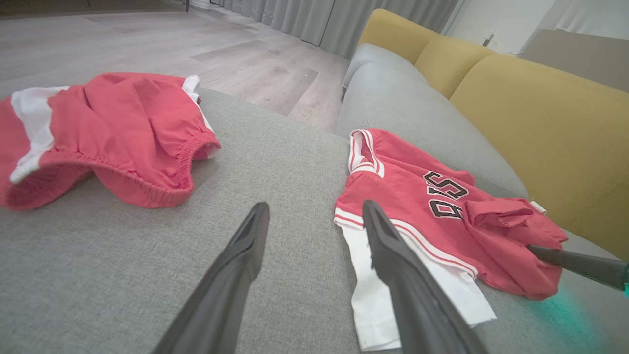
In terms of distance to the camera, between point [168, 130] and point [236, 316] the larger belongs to point [168, 130].
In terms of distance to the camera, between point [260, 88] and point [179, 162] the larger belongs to point [260, 88].
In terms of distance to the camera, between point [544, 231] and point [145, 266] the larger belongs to point [544, 231].
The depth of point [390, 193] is 27.3 centimeters.
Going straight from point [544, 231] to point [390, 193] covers 17.5 centimeters.
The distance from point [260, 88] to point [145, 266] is 149.3 centimeters.
